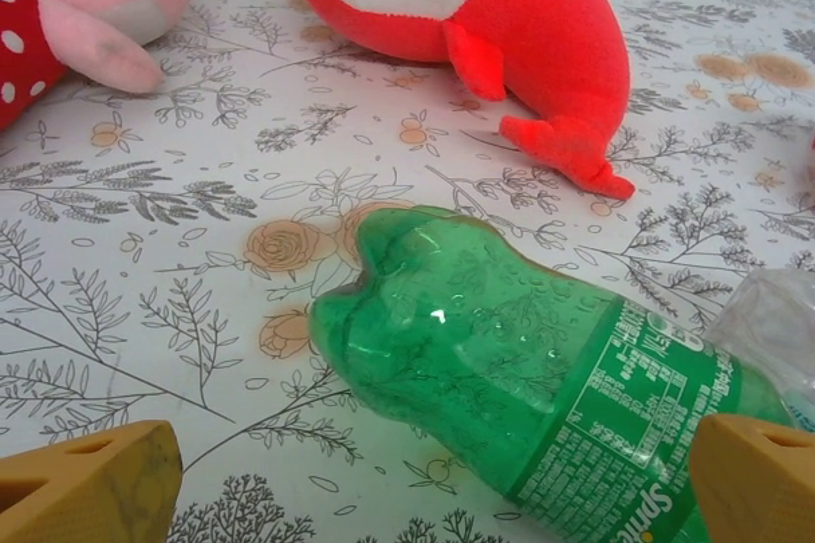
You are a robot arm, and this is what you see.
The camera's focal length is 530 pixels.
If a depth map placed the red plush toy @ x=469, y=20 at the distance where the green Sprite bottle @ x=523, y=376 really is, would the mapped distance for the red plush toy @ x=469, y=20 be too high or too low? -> too low
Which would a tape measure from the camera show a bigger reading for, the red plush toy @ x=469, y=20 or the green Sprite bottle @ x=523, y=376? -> the red plush toy
